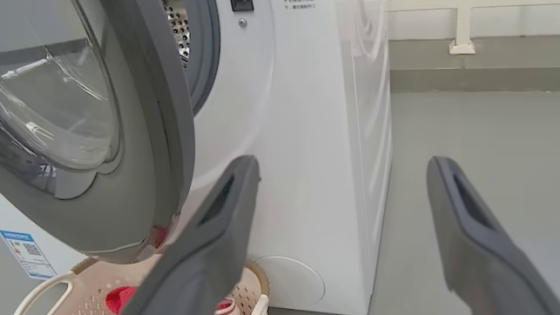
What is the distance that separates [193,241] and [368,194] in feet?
1.738

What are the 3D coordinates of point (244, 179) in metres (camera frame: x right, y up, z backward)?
(-0.008, -0.005, -0.099)

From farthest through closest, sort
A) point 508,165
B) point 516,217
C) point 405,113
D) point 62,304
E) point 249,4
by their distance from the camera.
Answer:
1. point 405,113
2. point 508,165
3. point 516,217
4. point 62,304
5. point 249,4

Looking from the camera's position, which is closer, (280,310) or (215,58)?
(215,58)

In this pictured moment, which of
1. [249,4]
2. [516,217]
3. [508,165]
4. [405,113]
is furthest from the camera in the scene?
[405,113]

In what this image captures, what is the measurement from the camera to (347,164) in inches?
18.64

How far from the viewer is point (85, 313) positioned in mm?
635

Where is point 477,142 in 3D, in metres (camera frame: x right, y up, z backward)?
(0.468, 0.036, -0.971)

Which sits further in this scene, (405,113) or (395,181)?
(405,113)

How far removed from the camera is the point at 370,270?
0.630 meters

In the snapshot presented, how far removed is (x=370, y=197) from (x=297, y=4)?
0.308 metres

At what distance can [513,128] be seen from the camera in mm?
995

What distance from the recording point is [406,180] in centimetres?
89.6

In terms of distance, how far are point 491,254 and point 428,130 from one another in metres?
1.040

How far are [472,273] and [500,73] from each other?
1232 millimetres

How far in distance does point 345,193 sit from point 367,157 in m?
0.094

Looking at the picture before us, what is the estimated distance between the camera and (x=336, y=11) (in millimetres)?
387

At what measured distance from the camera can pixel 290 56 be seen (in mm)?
422

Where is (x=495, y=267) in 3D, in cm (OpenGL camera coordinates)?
(3.7, -1.9, -7.2)

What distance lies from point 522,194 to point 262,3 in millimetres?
663

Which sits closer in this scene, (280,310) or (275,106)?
(275,106)

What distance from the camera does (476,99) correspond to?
1.145 m

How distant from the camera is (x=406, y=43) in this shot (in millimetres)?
1363
